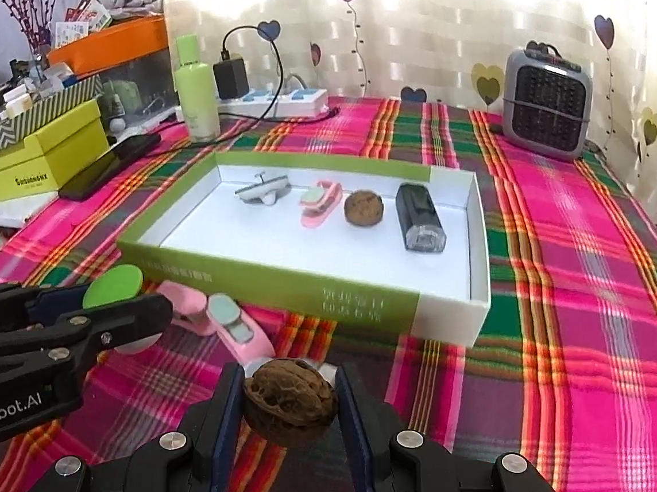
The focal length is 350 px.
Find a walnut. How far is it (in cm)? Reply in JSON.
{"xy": [290, 405], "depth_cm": 10.2}
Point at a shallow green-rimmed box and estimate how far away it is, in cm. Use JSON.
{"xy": [197, 237], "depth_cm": 27.9}
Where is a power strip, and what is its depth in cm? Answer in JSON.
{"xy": [303, 102], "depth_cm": 45.5}
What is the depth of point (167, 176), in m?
0.379
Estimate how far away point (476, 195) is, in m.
0.224
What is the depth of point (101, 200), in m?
0.364
